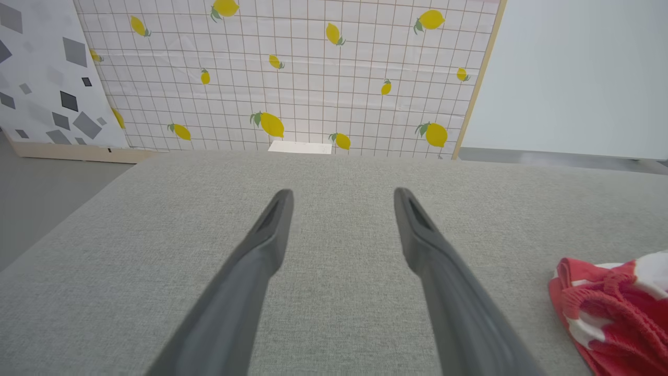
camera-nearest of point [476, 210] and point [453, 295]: point [453, 295]
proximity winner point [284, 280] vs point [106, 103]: point [284, 280]
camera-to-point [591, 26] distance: 83.0 centimetres
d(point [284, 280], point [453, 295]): 17.5 centimetres
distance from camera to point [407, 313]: 19.3 centimetres
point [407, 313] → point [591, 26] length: 122.9 centimetres
